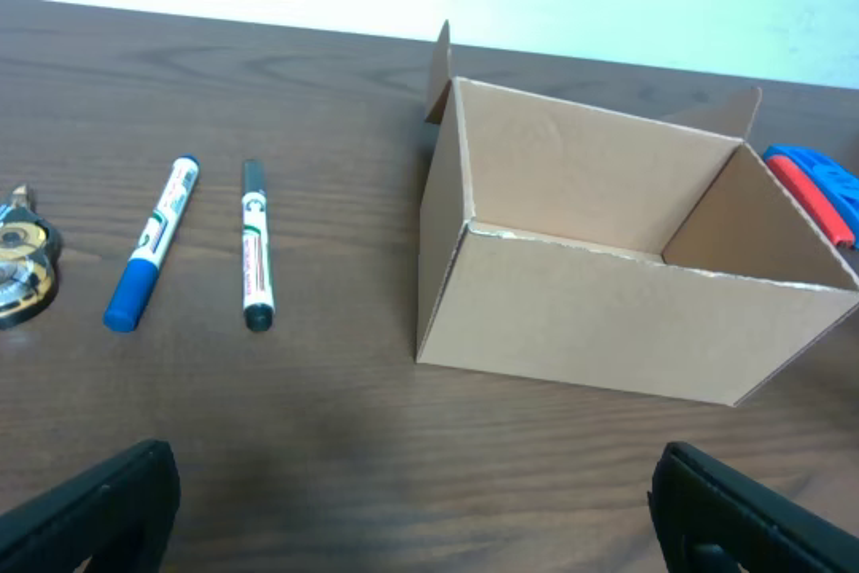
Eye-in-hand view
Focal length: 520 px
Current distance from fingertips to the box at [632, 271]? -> about 6.6 inches
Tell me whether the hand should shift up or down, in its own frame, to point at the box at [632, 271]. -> down
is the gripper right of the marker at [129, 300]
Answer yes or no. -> yes
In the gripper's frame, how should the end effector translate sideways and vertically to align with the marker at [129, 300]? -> 5.5 inches to the left, 1.8 inches down
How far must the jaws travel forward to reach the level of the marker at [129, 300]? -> about 6.1 inches
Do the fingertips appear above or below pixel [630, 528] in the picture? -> above
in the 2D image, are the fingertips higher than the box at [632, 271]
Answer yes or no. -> no
